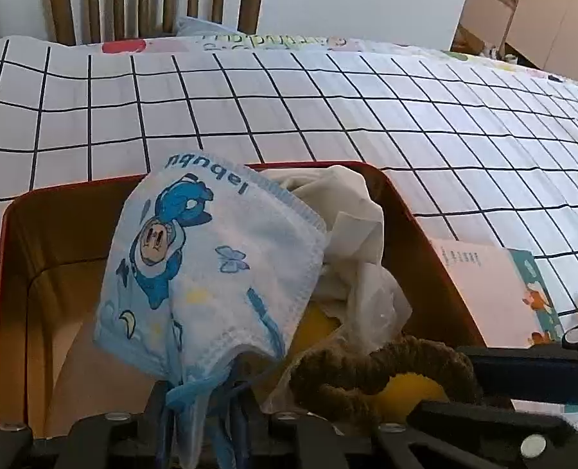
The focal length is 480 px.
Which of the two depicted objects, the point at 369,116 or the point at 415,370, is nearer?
the point at 415,370

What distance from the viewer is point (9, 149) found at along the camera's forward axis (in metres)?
0.285

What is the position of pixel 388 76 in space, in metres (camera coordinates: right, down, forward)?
(0.103, -0.157, 0.456)

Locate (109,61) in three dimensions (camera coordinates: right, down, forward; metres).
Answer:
(-0.153, -0.157, 0.387)

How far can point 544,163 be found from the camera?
41.5 cm

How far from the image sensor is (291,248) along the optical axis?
153 mm

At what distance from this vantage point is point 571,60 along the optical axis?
6.904 ft

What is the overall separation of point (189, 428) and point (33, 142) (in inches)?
10.47

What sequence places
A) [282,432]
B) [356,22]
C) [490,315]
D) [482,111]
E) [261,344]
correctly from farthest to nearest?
[356,22], [482,111], [490,315], [261,344], [282,432]

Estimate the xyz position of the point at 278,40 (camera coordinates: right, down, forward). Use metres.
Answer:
(-0.005, -0.201, 0.471)

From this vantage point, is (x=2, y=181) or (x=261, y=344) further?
(x=2, y=181)

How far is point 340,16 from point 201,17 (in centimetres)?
41.5

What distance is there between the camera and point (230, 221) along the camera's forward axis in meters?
0.148

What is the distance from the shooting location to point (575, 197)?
389 mm

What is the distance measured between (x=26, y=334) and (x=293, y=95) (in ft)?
0.957

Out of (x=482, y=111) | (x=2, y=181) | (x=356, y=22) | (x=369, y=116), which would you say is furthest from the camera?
(x=356, y=22)

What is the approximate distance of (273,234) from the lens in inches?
6.00

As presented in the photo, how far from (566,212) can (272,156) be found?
257mm

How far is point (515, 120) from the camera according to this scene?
461 mm

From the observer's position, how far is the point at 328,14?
1.180m

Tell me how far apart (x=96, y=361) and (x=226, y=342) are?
0.234 feet

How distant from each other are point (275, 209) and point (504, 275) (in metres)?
0.176
